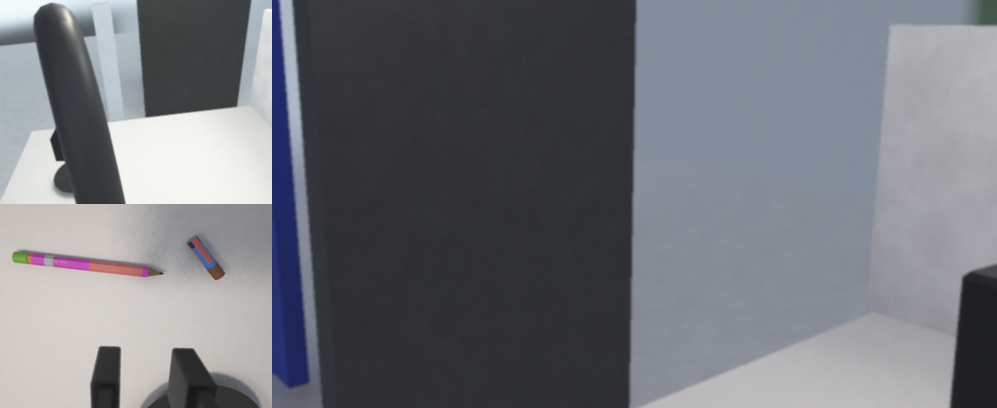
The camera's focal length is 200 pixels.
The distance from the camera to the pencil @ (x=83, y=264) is 176 mm.
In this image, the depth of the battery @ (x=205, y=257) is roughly 181 mm.
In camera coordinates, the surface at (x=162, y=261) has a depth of 189 mm.
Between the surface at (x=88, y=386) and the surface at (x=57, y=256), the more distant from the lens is the surface at (x=88, y=386).
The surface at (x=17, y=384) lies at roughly 217 mm from the camera.
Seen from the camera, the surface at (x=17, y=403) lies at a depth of 224 mm.
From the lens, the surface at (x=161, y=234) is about 182 mm away.
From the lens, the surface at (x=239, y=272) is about 198 mm away.
